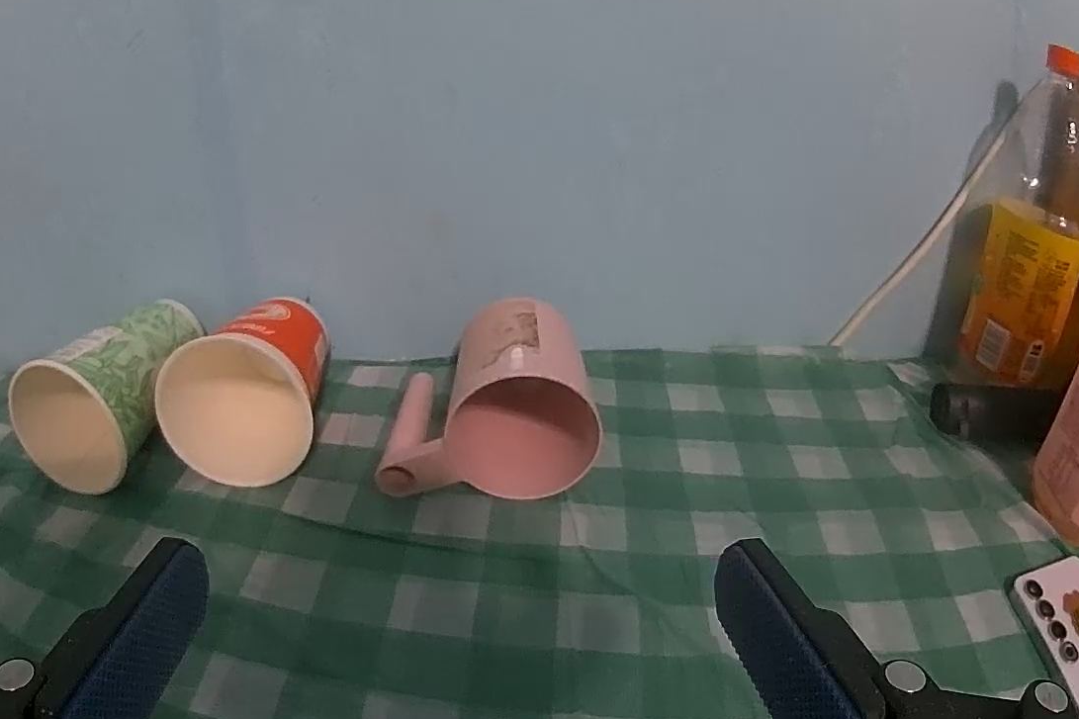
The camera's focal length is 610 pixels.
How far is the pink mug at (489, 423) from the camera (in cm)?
33.1
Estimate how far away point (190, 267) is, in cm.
38.8
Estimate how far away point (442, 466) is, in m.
0.295
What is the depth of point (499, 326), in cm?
31.5
